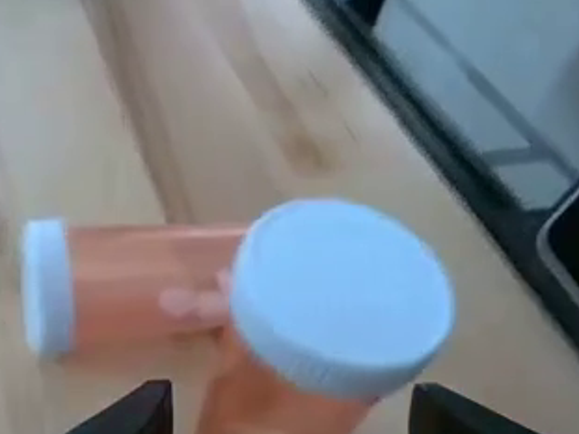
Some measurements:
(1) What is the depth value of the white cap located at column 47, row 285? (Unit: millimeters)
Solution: Close to 114 mm.
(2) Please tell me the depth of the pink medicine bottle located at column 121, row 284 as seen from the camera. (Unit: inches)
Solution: I'd estimate 4.8 in.
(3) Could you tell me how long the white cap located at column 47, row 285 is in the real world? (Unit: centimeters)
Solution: Looks like 2.7 cm.
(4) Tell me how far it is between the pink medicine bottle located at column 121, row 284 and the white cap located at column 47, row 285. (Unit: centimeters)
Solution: approx 1.5 cm
